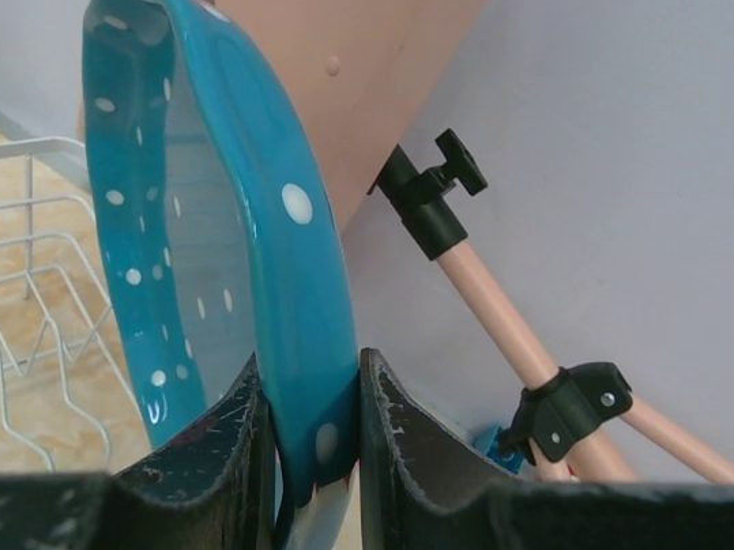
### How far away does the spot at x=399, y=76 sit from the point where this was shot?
Maybe 24.2 centimeters.

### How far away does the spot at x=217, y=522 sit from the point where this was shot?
Maybe 6.4 centimeters.

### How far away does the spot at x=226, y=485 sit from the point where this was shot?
Maybe 7.0 centimeters.

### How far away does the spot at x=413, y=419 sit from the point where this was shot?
Maybe 9.9 centimeters.

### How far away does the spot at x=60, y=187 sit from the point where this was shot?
Maybe 45.3 centimeters.

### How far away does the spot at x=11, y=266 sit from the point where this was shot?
Maybe 39.1 centimeters.

